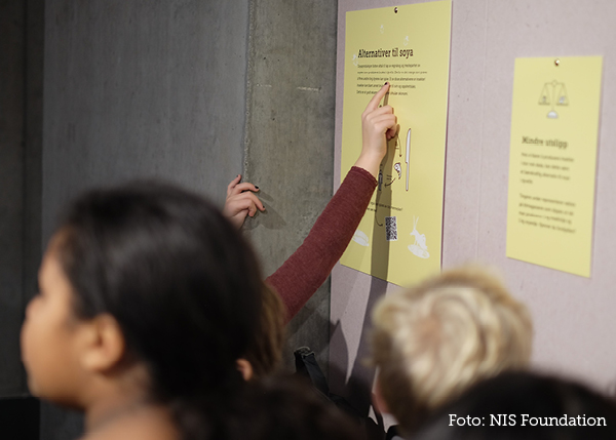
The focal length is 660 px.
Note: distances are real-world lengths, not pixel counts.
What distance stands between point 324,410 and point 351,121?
1.47m

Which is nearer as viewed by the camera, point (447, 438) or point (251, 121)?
point (447, 438)

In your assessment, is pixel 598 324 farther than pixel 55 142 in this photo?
No

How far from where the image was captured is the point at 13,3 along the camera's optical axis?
190 inches

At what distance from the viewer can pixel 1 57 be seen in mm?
4816

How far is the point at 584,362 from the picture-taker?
4.85 ft

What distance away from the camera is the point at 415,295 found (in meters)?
1.07

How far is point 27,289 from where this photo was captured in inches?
195

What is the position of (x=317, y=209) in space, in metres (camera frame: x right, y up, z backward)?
(0.04, 0.04, -2.46)

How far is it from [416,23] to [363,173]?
462mm

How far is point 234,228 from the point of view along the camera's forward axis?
3.28 feet

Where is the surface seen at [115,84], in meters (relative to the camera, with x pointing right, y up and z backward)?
(-0.95, 0.67, -3.27)

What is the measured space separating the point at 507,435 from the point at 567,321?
92cm

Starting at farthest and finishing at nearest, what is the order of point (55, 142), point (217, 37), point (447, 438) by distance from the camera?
1. point (55, 142)
2. point (217, 37)
3. point (447, 438)

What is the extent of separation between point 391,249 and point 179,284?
51.7 inches

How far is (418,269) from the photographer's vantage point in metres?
1.99

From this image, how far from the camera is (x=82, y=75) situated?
12.0 feet

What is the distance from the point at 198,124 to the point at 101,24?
1.22m

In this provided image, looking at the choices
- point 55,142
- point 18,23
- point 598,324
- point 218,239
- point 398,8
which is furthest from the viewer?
point 18,23

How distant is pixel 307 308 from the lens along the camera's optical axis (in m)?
2.52

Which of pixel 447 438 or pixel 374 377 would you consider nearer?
pixel 447 438

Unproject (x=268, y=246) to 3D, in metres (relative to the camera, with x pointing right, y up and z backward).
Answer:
(-0.14, -0.10, -2.38)

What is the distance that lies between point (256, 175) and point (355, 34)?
0.59 m
